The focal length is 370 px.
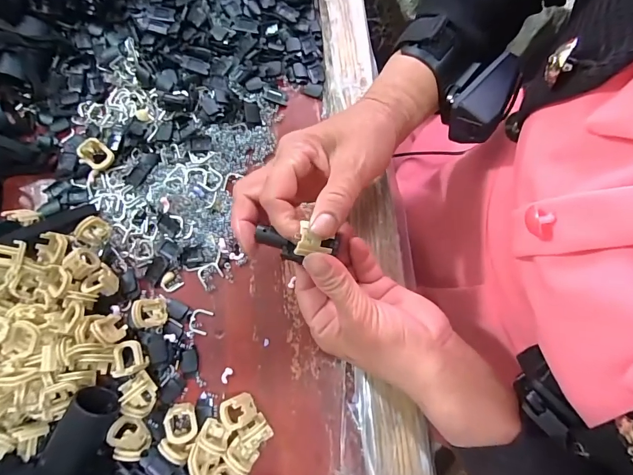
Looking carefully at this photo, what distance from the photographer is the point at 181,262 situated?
308 mm

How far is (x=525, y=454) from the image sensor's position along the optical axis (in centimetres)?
20.3

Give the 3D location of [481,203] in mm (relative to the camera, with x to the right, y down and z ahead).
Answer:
(134, -27, 305)

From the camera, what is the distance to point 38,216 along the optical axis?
0.32 metres

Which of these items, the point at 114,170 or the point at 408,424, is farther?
the point at 114,170

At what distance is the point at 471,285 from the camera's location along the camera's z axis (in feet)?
0.98

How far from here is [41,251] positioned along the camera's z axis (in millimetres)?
301

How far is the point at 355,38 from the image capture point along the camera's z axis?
34.7cm

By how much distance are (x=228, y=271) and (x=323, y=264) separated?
122 mm

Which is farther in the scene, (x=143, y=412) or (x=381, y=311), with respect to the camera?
(x=143, y=412)

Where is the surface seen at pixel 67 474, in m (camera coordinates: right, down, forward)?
(-0.166, 0.157, 0.247)

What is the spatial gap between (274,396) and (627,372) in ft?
0.72

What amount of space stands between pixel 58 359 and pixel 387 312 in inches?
9.49

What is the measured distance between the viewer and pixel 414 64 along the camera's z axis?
0.827ft

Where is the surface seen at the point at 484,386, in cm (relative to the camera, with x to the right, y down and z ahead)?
(9.8, 8.6, 21.9)

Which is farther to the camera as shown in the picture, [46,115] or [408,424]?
[46,115]

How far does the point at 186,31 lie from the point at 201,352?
28.7cm

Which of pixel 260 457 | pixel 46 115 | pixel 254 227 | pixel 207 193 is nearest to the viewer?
pixel 254 227

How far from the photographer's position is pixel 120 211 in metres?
0.32

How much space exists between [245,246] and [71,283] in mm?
156

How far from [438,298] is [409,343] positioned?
14.2cm

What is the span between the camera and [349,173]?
218 mm

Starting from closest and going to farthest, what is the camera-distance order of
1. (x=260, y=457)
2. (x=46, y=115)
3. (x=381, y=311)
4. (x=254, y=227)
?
(x=381, y=311)
(x=254, y=227)
(x=260, y=457)
(x=46, y=115)
